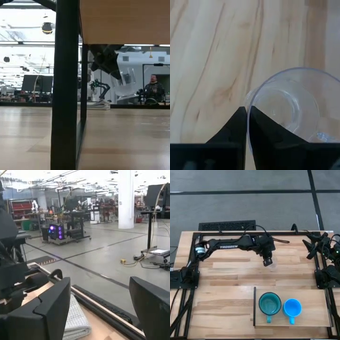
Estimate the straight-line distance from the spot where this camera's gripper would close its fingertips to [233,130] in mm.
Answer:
41

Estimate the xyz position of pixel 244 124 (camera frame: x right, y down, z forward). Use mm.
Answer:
(-5, 20, 78)

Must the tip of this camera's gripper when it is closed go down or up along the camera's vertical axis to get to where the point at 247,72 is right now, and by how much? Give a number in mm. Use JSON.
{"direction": "up", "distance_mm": 38}

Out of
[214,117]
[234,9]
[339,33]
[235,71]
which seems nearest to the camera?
[214,117]

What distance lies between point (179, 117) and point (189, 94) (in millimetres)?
31

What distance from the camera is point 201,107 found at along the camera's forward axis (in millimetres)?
186

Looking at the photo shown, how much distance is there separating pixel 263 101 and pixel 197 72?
0.10 m

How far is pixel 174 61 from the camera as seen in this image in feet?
0.63

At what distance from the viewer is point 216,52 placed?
207 mm

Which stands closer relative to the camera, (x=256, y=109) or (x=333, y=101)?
(x=256, y=109)

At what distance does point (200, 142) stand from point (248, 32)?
0.16 metres

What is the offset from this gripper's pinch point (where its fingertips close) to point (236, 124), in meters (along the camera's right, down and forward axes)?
(-0.003, -0.001, -0.035)

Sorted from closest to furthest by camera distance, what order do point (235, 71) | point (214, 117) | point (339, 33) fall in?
point (214, 117) → point (235, 71) → point (339, 33)

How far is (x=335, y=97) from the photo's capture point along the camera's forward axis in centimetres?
22.4

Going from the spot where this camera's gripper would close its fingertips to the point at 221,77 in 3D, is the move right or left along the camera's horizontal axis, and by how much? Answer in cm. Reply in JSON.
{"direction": "left", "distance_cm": 3.9}

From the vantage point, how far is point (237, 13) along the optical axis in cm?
22.9

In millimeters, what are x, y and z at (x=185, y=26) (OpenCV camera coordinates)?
(-99, -84, 206)

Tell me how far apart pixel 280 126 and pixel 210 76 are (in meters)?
0.14

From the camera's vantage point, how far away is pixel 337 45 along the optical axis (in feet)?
0.82

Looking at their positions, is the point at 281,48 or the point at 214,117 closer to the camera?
the point at 214,117

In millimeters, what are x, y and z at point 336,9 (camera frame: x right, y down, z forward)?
(130, -122, 268)

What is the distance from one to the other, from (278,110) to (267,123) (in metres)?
0.10

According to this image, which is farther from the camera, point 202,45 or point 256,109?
point 202,45

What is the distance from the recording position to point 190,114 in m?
0.18

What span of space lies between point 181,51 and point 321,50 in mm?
202

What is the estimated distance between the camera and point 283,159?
0.05 meters

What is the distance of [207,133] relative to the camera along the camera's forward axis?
0.18 m
